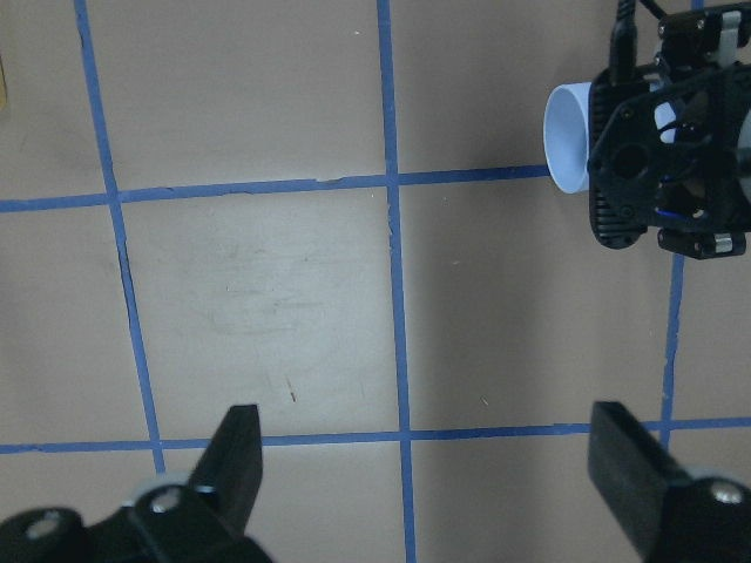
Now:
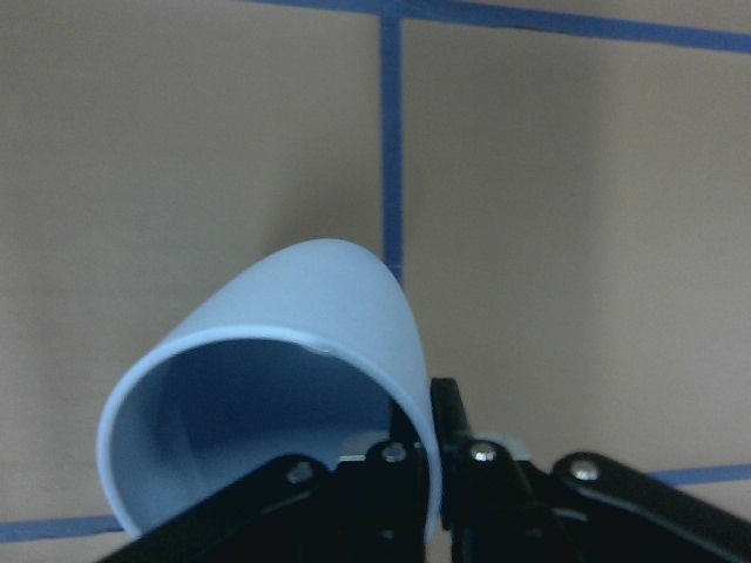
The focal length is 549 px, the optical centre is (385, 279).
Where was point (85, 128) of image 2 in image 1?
out of view
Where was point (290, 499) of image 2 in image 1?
on the gripper
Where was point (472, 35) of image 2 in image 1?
out of view
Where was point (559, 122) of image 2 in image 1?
out of view
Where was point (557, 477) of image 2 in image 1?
on the gripper
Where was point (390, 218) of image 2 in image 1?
out of view
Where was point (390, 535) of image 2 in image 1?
on the gripper
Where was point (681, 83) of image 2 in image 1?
out of view
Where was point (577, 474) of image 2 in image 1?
on the gripper
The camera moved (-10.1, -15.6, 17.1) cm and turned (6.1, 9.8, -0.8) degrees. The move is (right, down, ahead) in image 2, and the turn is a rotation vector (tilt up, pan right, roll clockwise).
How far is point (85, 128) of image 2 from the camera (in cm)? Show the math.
Match in image 1: out of view, so can't triangulate
Depth by eye ≈ 24.0 cm
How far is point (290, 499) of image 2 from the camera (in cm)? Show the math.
Match in image 1: it moves with the camera, so can't triangulate
Depth by eye ≈ 10.1 cm
